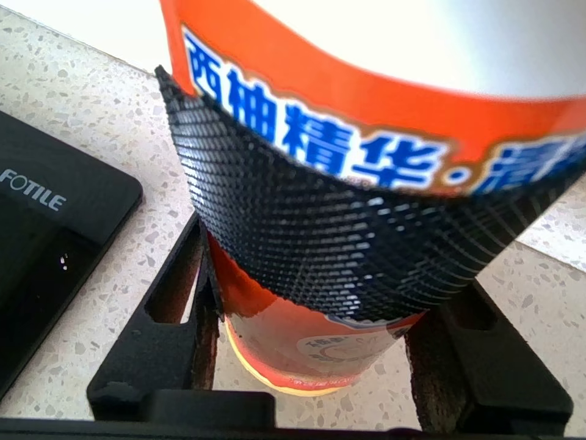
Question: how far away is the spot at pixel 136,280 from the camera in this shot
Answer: around 0.153 m

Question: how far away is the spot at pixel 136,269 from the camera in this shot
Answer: around 0.155 m

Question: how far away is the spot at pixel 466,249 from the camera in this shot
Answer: around 0.063 m

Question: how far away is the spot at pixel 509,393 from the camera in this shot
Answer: around 0.076 m

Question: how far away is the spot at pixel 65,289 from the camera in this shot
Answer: around 0.144 m

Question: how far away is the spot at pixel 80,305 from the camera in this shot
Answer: around 0.146 m

